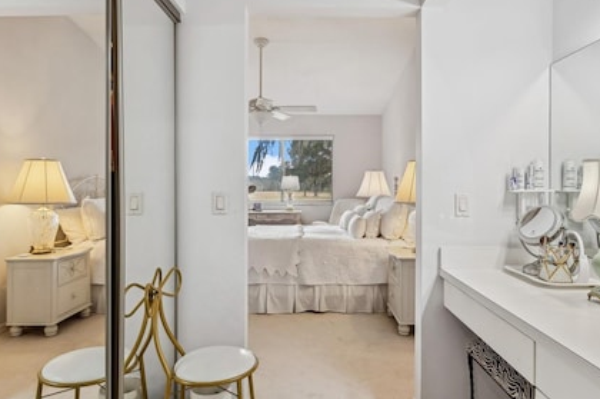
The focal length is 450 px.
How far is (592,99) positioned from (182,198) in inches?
79.4

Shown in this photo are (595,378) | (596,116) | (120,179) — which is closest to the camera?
(595,378)

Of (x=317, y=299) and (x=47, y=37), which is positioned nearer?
(x=47, y=37)

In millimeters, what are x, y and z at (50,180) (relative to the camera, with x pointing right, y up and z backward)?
(-653, 50, -1201)

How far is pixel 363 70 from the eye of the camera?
18.0 ft

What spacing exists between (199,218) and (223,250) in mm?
210

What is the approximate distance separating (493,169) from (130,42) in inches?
71.6

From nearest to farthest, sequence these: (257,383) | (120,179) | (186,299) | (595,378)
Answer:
1. (595,378)
2. (120,179)
3. (186,299)
4. (257,383)

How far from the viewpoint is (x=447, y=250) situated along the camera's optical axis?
231 cm

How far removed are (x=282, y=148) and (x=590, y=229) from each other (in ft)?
19.2

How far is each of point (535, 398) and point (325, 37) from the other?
12.4 feet

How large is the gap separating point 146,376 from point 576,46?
2.47 metres

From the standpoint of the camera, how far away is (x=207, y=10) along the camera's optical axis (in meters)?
2.30

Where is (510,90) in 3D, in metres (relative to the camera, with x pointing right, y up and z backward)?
(1.10, 0.57, -2.30)

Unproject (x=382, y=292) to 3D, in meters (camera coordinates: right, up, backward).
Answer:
(0.77, -0.86, -4.22)

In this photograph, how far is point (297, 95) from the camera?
6432 mm

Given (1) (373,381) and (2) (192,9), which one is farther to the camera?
(1) (373,381)

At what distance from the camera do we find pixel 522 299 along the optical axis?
5.76ft

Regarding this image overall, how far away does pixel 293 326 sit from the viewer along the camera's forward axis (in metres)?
3.87

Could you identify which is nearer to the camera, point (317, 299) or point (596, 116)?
point (596, 116)

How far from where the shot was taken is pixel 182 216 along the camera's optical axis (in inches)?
92.2

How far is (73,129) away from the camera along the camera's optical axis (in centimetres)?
133

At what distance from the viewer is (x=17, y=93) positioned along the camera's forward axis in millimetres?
1072
